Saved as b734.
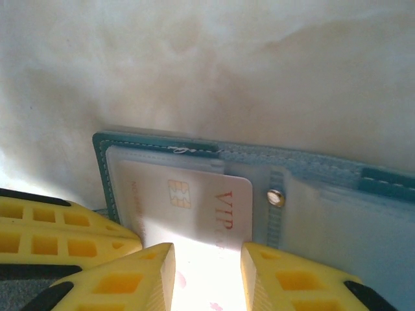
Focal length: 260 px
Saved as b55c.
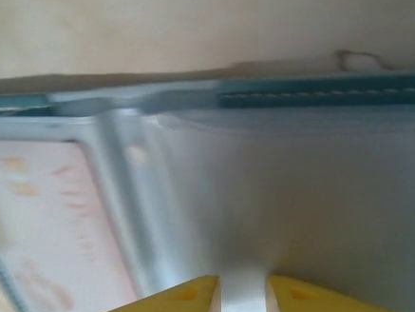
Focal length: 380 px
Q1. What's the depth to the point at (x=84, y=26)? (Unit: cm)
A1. Approximately 8.4 cm.

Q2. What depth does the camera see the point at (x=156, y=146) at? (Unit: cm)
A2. Approximately 8.7 cm.

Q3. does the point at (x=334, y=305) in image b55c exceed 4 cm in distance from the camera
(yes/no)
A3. Yes.

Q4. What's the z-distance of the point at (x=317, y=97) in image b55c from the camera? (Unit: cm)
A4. Approximately 6.9 cm.

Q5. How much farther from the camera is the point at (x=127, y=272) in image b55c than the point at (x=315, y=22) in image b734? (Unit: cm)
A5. 4.4 cm.

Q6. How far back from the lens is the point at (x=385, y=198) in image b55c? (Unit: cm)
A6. Approximately 7.2 cm.

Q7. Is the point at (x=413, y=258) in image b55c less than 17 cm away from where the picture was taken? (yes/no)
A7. Yes.

